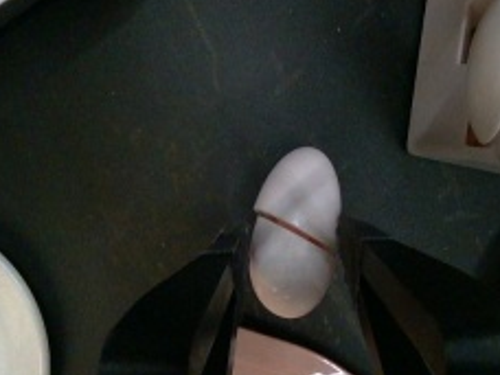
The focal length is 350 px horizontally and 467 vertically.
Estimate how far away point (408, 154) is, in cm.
18.6
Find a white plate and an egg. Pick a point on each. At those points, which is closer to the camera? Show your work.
White plate: pixel (23, 345), depth ≈ 16.6 cm
Egg: pixel (292, 262), depth ≈ 14.0 cm
Compare the depths: 14.0 < 16.6
Answer: egg
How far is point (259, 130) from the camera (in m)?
0.178
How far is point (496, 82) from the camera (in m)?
0.087
